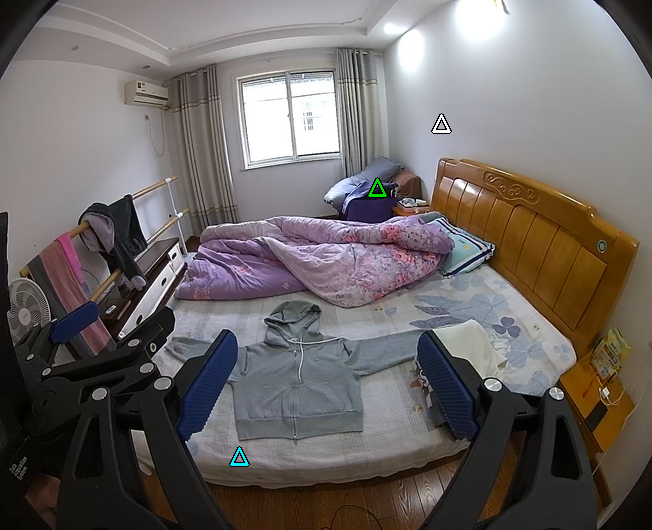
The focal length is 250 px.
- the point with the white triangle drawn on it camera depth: 1.90 m
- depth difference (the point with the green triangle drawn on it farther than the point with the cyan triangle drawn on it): 2.00 m
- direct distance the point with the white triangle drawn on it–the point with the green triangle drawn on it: 1.01 m
